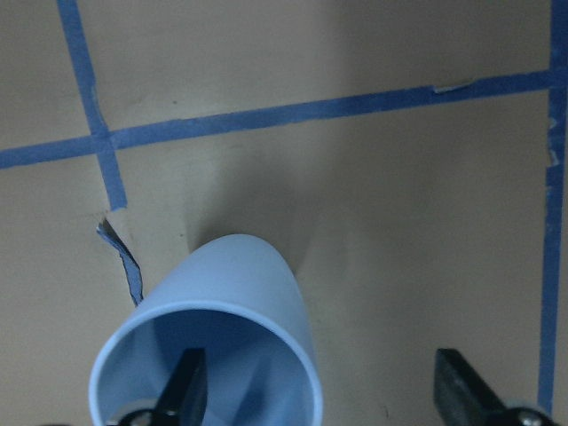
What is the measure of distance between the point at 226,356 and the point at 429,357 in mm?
126

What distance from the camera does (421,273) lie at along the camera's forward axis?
0.783 ft

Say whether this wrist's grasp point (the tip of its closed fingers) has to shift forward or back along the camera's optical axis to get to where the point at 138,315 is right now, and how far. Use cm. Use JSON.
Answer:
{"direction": "back", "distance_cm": 2.6}

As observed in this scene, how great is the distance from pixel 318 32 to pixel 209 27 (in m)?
0.053

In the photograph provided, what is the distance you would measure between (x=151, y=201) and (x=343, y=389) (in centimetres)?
16.5

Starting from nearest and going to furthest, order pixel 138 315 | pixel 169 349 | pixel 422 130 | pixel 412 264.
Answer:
pixel 138 315 → pixel 169 349 → pixel 422 130 → pixel 412 264

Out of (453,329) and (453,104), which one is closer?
(453,104)

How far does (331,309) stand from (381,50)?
146 millimetres

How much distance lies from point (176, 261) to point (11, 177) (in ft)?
0.324

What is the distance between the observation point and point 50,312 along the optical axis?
24.6 cm

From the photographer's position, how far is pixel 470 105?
0.698ft

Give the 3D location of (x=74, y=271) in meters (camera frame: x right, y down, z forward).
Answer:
(-0.122, 0.033, 0.238)

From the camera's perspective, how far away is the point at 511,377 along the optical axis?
0.848 feet

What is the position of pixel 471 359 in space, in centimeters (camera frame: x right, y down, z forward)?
(11.5, 9.0, 25.5)

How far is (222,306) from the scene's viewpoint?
0.134m

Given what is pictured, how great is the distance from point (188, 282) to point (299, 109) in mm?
109

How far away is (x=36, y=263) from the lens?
0.777 feet

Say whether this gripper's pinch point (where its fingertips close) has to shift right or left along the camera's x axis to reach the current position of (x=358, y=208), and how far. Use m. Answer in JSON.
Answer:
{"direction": "right", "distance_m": 0.027}

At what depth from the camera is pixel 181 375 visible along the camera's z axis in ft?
0.415

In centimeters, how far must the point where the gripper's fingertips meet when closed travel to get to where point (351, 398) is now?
12.2

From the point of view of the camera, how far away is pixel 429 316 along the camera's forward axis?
0.246 meters

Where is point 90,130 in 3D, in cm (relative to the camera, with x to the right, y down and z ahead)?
(-10.3, -4.5, 21.6)

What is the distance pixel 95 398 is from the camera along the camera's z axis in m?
0.139

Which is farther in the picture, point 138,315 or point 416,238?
point 416,238

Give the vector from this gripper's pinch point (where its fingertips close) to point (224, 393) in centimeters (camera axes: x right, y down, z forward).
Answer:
(-4.2, 2.7, 3.5)

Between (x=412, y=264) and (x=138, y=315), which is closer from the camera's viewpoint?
(x=138, y=315)

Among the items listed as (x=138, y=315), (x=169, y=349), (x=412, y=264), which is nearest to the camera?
(x=138, y=315)
